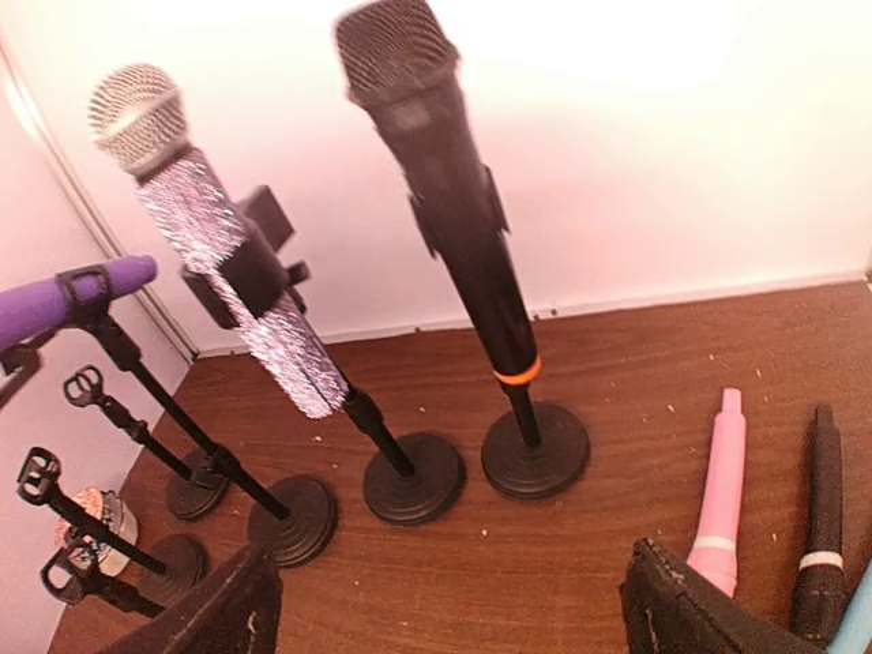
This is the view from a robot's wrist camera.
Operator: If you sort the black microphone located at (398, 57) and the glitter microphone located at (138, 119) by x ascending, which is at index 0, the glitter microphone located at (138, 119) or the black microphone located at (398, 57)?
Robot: the glitter microphone
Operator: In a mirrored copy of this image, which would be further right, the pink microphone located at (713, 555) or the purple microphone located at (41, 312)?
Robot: the purple microphone
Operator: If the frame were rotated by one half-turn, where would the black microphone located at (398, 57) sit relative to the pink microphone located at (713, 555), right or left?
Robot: right
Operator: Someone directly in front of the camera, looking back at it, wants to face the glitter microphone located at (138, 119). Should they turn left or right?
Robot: right
